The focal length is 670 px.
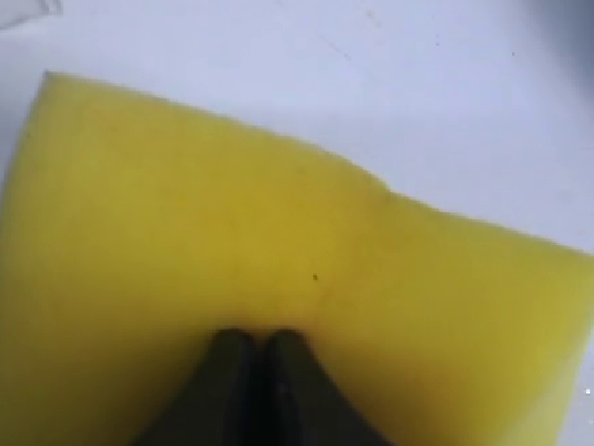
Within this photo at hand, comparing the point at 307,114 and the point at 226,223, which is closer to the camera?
the point at 226,223

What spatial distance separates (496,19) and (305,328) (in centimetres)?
13.4

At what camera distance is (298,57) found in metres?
0.202

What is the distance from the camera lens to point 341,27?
208 millimetres

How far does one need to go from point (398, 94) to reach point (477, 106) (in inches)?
0.93

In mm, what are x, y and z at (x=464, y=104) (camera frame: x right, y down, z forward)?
(49, -35, 204)

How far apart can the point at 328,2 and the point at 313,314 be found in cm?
11.8

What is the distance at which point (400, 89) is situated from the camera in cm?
20.3

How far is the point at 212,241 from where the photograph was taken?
0.129 metres

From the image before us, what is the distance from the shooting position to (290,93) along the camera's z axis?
19.7 cm

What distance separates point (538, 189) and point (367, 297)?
0.086 metres

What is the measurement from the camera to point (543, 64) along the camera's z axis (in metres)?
0.212

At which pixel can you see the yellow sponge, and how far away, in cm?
(224,229), 13.0 cm

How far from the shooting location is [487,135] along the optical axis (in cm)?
20.1

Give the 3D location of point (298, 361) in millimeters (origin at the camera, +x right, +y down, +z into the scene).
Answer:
(0, 21, 104)

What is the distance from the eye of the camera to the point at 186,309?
12.4 centimetres

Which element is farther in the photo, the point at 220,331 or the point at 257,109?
the point at 257,109

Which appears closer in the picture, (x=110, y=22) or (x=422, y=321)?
(x=422, y=321)
